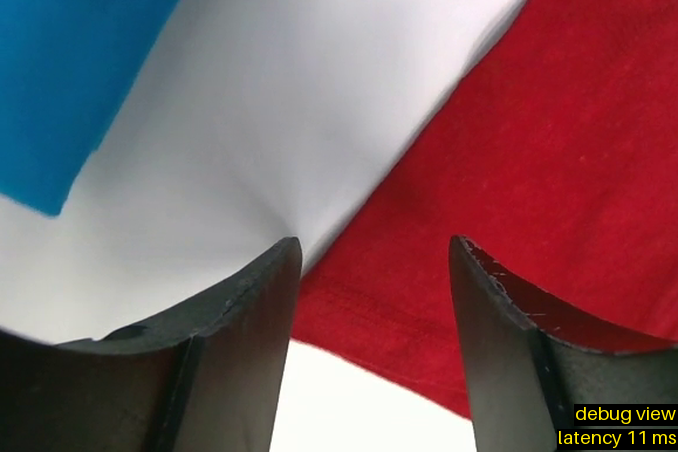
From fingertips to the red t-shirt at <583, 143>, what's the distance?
Looks like 3.6 inches.
